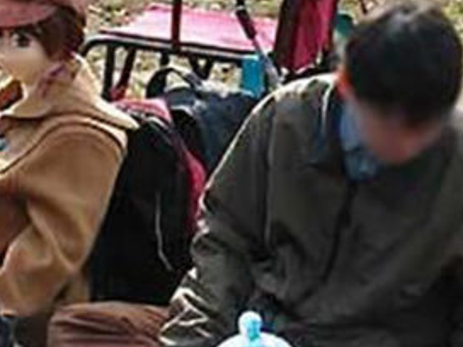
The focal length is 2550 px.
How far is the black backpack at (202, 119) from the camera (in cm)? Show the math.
Endpoints: (149, 80), (235, 136)
True span ≈ 25.4 cm
Span in the image = sqrt((235 - 149)^2 + (136 - 80)^2) = 103 px
Distance from the camera = focal length * true span / span in the image = 2550 * 25.4 / 103 = 628.8 cm
